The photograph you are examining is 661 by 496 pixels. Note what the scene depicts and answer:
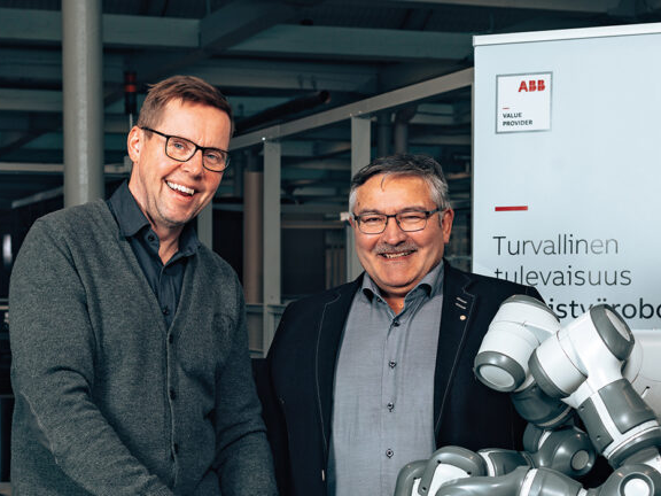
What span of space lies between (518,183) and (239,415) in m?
1.10

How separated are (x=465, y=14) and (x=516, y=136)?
6.38m

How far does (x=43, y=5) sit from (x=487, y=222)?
6696 millimetres

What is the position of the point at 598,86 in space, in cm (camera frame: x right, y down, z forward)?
(73, -44, 234)

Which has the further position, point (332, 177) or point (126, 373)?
point (332, 177)

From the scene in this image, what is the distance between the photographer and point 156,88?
1.62 m

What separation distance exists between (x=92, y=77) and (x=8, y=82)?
544 cm

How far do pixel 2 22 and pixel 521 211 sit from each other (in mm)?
6010

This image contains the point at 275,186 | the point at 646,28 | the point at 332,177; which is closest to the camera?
the point at 646,28

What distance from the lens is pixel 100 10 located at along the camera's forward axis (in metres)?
4.44

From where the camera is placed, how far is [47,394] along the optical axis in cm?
141

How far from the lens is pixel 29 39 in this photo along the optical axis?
730 centimetres

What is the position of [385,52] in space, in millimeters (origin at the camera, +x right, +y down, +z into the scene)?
(508, -1822, 7995)

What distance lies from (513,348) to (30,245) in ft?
2.76

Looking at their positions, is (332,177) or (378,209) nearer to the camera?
(378,209)

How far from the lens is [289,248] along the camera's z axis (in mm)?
9685

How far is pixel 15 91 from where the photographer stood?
10310 mm

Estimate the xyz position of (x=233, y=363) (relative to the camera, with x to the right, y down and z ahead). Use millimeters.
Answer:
(-199, 237, 1777)

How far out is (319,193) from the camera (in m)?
20.1

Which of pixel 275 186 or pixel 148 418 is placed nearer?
pixel 148 418

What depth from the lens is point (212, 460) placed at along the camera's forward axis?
5.51ft

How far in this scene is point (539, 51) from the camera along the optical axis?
2380 mm

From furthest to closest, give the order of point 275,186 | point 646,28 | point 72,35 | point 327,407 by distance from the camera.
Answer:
point 275,186 > point 72,35 > point 646,28 > point 327,407
